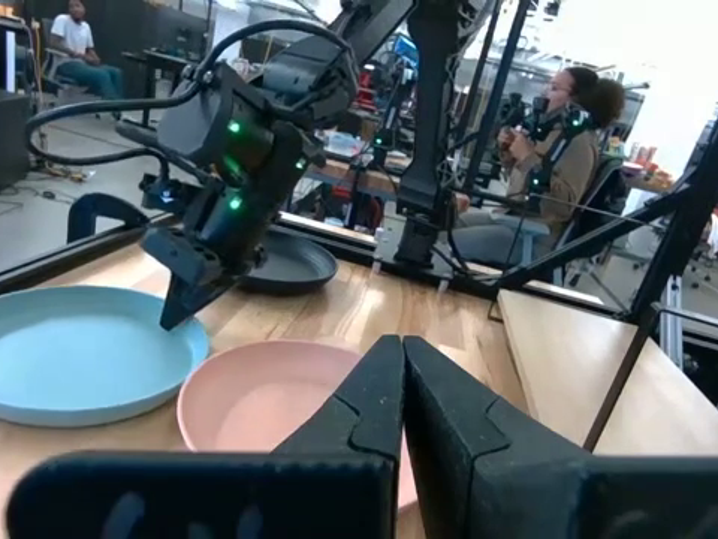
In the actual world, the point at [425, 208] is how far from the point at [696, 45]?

445.4 cm

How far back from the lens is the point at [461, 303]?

70.2 cm

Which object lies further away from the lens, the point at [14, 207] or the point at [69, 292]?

the point at [14, 207]

